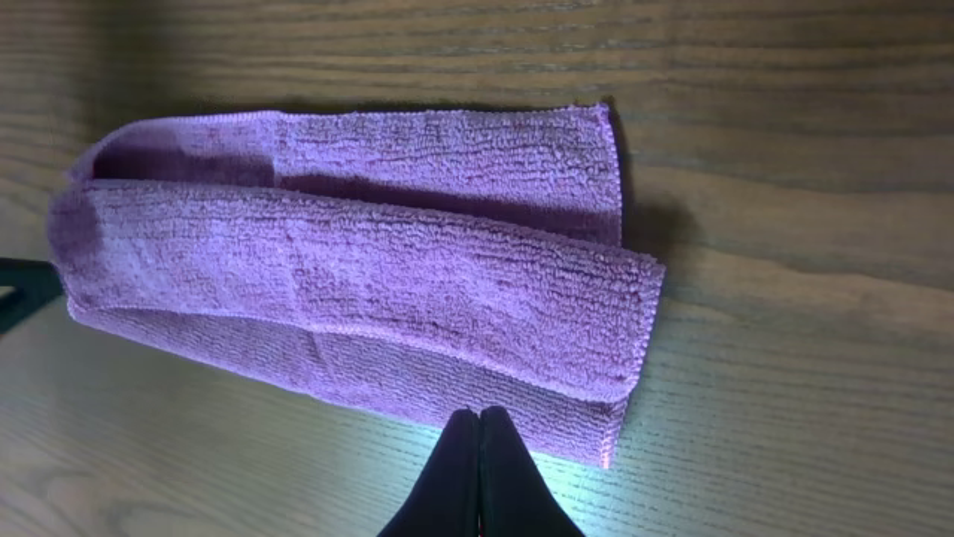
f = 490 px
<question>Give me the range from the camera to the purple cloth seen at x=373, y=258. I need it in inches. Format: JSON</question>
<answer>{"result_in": 7.2}</answer>
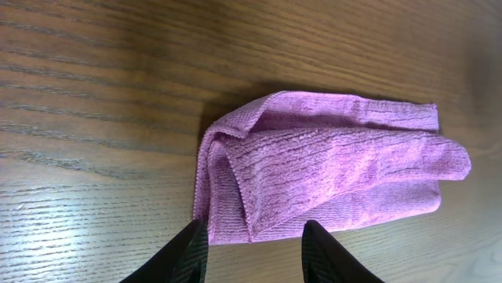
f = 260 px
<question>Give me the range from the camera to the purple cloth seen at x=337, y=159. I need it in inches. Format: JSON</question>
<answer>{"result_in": 8.5}</answer>
